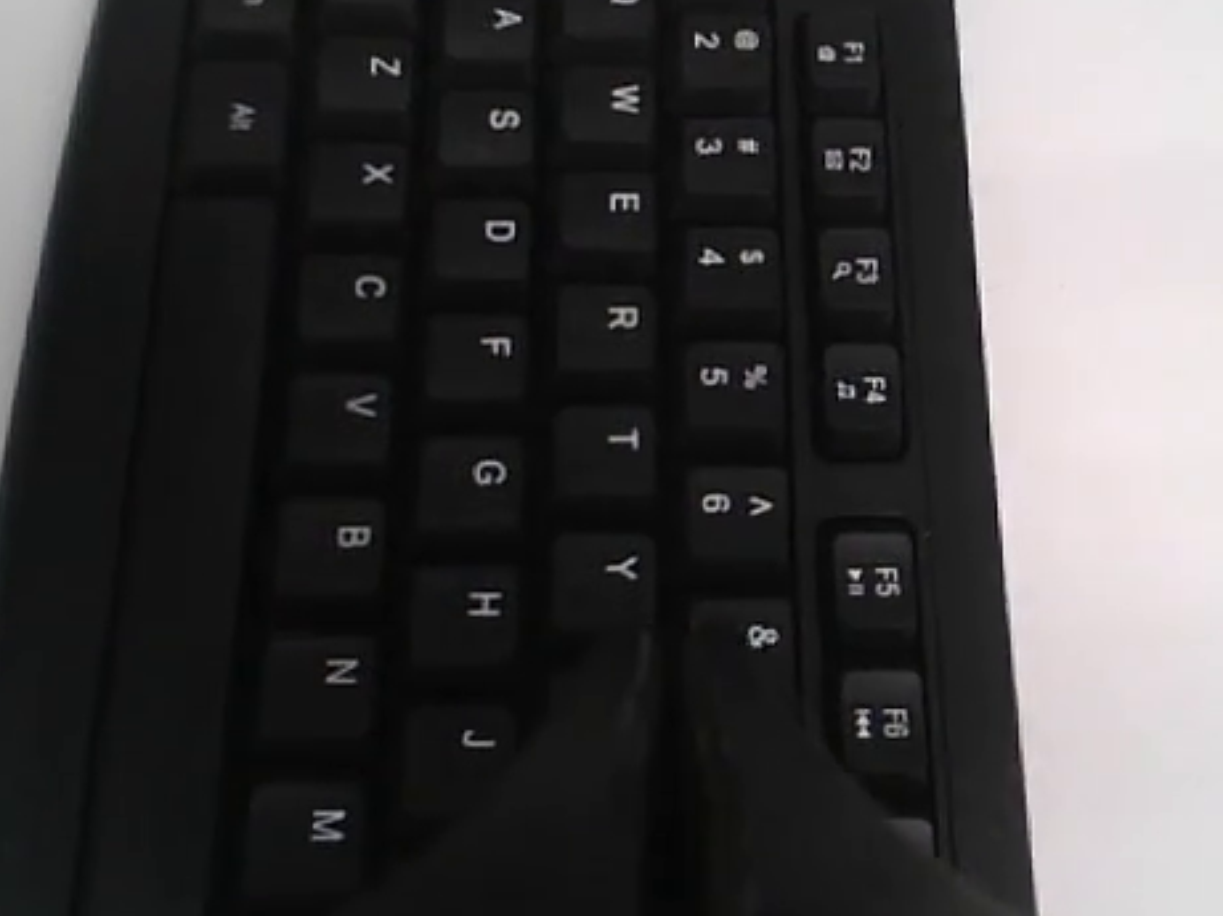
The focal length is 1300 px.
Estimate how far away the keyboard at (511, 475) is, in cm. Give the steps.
True span ≈ 14.3 cm
Edge pixels: (3, 475), (990, 475)
Span in the image = 990 − 3 = 987 px
Distance from the camera = focal length × true span ÷ span in the image = 1300 × 14.3 ÷ 987 = 18.8 cm
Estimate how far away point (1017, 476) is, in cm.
21.3
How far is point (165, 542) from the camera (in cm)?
18.2
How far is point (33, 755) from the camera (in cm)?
17.5
